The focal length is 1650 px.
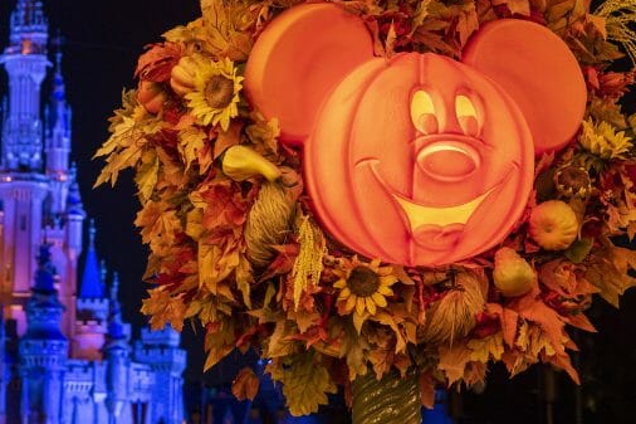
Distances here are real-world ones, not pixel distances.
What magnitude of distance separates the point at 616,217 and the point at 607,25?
0.64 meters

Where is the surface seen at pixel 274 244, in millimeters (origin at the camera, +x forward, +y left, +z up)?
(4523, 118, -89)

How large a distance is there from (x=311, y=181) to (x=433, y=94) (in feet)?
1.39

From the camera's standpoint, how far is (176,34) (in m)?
4.80

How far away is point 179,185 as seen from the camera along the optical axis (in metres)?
4.77

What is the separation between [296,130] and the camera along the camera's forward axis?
461cm

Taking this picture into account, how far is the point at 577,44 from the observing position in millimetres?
4958

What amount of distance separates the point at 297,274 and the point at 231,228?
0.29m

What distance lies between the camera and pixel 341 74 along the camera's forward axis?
4.67 metres

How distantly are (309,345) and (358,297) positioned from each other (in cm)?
19

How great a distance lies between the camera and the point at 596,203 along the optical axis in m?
4.81

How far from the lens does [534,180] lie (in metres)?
4.80

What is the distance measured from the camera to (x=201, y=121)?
15.1ft

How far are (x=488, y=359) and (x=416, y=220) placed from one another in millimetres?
445

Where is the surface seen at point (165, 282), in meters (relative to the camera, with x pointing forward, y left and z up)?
(4.81, 0.44, -0.21)

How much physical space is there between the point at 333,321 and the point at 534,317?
1.83 ft

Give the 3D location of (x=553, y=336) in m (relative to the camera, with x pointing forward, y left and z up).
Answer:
(4.61, -0.65, -0.34)

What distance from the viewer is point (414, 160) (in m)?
4.63
